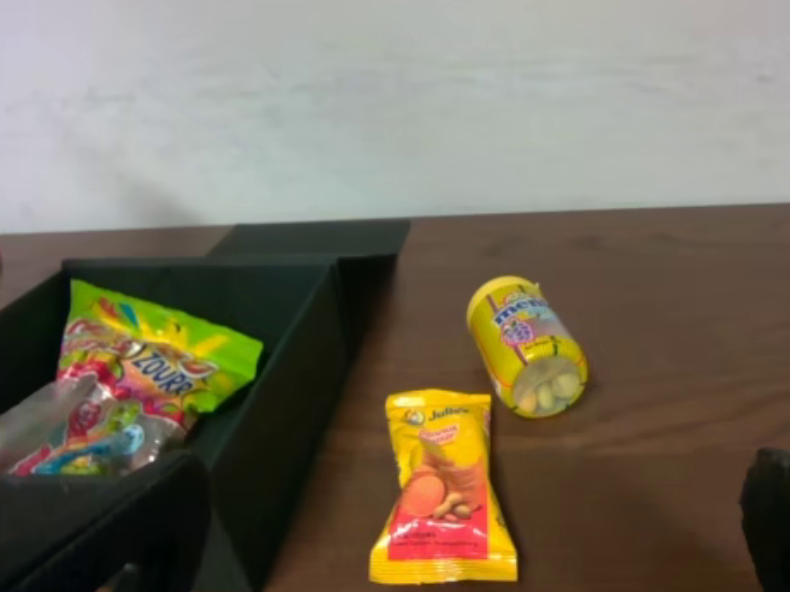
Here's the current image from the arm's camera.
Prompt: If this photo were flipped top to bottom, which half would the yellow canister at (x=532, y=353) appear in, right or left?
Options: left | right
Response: right

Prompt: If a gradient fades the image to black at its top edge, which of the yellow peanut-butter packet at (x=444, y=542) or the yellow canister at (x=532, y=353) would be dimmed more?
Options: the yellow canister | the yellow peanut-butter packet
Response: the yellow canister

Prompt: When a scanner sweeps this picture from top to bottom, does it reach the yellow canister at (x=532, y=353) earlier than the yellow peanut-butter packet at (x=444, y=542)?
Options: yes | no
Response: yes

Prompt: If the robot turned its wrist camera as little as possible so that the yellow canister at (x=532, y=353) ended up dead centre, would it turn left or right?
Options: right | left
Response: right

